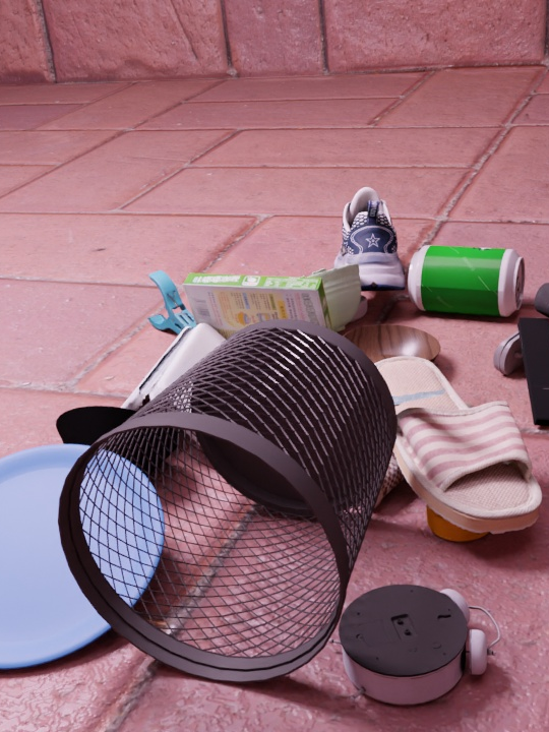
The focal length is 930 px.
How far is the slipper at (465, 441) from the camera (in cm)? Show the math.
Opposite edges: (421, 357), (483, 534)
Actual size parallel to the image plane ≈ 17.6 cm
Apparent size = √((483 − 421)² + (534 − 357)²) = 188 px
Depth = focal length × actual size / apparent size = 930 × 17.6 / 188 = 87.1 cm
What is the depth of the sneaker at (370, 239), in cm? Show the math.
Opposite edges: (364, 186), (386, 289)
Actual size parallel to the image plane ≈ 14.9 cm
Apparent size = √((386 − 364)² + (289 − 186)²) = 105 px
Depth = focal length × actual size / apparent size = 930 × 14.9 / 105 = 132.0 cm
